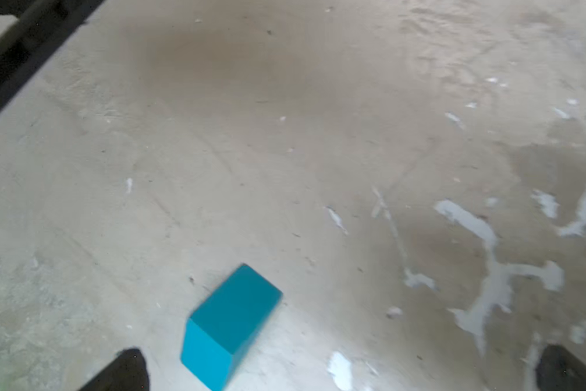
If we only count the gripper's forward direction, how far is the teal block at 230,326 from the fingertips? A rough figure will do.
That'd be 0.08 meters.
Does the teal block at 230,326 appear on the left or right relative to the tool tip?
Easy: left.
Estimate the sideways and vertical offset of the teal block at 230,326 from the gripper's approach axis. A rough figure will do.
It's 0.05 meters left and 0.07 meters down in the gripper's frame.
